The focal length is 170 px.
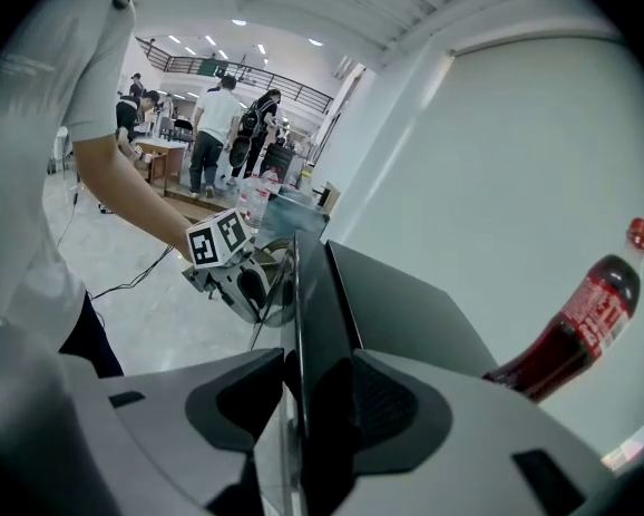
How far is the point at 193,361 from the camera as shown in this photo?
2.456ft

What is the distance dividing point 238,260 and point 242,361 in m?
0.229

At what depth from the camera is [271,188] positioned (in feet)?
6.282

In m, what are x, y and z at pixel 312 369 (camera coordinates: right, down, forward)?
(-0.006, 0.073, 0.098)

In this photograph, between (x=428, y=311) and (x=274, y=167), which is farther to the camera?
(x=274, y=167)

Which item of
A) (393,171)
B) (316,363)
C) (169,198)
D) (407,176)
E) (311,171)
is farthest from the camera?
(311,171)

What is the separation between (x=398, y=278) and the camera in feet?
0.823

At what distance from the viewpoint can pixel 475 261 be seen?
0.492 metres

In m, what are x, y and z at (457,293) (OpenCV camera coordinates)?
(0.508, 0.127, 0.525)

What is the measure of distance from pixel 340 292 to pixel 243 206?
2.199m

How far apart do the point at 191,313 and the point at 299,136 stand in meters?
5.556

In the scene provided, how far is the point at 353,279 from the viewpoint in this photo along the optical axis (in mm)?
183

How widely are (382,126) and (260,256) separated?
4.336ft

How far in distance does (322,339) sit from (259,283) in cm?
24.3

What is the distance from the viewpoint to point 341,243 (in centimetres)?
150.1

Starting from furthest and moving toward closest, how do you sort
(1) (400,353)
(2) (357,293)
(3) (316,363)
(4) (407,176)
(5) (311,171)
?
(5) (311,171) → (4) (407,176) → (2) (357,293) → (1) (400,353) → (3) (316,363)

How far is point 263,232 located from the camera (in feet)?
4.441

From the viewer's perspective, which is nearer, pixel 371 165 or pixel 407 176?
pixel 407 176

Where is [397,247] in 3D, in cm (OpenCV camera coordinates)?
(42.0, -5.9, 89.9)

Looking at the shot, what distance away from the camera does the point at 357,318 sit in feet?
0.457

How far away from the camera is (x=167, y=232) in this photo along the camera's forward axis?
0.231 m

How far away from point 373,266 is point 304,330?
6.23 inches

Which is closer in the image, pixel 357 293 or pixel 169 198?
pixel 357 293
